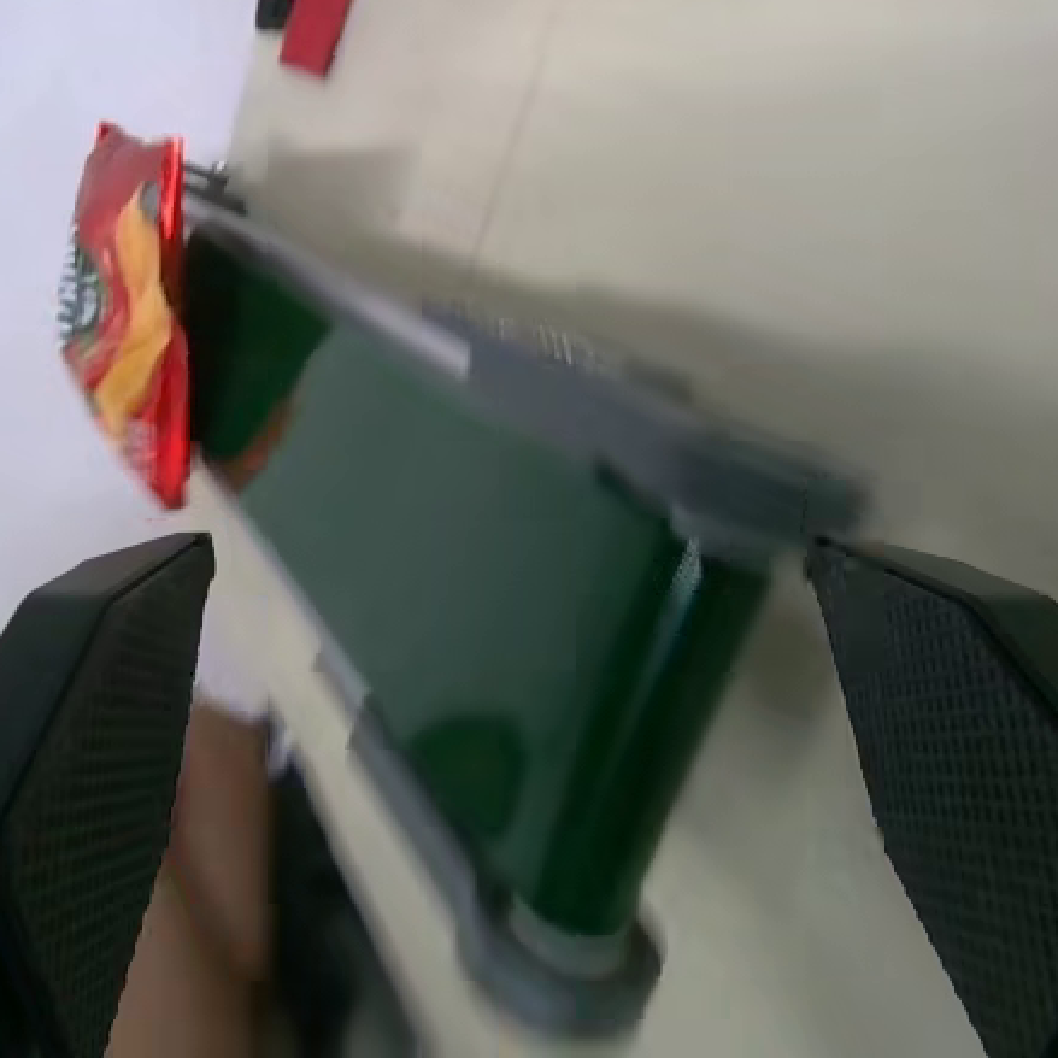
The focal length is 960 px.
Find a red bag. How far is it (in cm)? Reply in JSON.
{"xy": [131, 312], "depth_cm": 40.4}
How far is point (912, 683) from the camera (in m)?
0.082
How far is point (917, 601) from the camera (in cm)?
8.1
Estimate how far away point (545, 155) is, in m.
0.331
